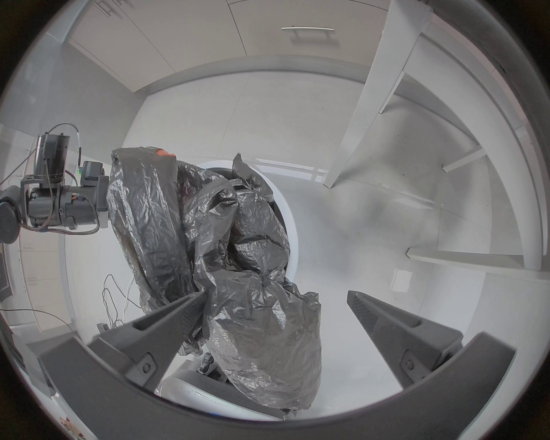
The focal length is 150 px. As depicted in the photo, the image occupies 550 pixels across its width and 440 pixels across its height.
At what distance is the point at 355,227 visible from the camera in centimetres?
38.6

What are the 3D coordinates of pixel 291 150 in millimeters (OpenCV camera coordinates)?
(53, -214, 427)

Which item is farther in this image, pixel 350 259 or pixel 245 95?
pixel 245 95

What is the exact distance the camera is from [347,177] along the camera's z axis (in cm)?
39.7

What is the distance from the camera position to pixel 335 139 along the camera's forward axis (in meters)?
0.408

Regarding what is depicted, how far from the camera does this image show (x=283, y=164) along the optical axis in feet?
1.400

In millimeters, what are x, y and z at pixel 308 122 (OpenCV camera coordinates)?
(112, -319, 425)

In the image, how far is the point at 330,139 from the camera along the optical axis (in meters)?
0.411

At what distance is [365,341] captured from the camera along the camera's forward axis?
353 millimetres

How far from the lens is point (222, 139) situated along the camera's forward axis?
18.39 inches

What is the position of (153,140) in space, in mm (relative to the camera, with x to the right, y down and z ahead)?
(-574, -378, 531)

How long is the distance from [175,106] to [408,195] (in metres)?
1.040

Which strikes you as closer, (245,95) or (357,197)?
(357,197)

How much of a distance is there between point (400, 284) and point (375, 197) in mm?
281

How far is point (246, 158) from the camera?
447 mm

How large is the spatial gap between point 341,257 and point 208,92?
840 mm

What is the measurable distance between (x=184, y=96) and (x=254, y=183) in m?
0.820

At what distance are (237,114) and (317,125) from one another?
291 mm

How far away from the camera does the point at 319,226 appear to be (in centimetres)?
40.1

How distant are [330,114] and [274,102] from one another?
20.3cm
